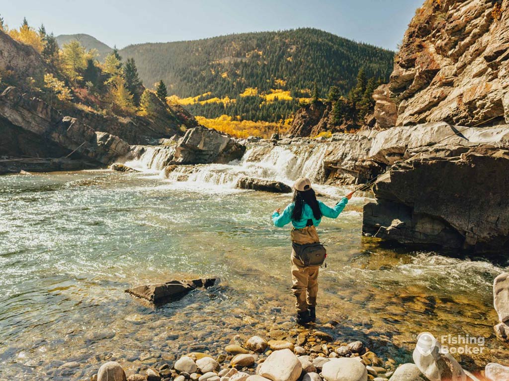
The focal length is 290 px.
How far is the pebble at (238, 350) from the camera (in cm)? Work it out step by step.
Opposite edges: (224, 350), (248, 350)
Actual size ≈ 32.8 cm
Apparent size = 248 - 224 = 24 px
Depth = focal length × actual size / apparent size = 290 × 32.8 / 24 = 396.3 cm
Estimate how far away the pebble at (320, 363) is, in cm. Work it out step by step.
Opposite edges: (312, 360), (329, 360)
Actual size ≈ 20.8 cm
Apparent size = 329 - 312 = 17 px
Depth = focal length × actual size / apparent size = 290 × 20.8 / 17 = 354.8 cm
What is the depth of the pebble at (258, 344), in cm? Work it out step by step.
Opposite edges: (246, 344), (267, 344)
Actual size ≈ 31.2 cm
Apparent size = 267 - 246 = 21 px
Depth = focal length × actual size / apparent size = 290 × 31.2 / 21 = 430.9 cm
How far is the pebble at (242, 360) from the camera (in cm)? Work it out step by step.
Opposite edges: (231, 360), (254, 360)
Actual size ≈ 30.9 cm
Apparent size = 254 - 231 = 23 px
Depth = focal length × actual size / apparent size = 290 × 30.9 / 23 = 389.6 cm
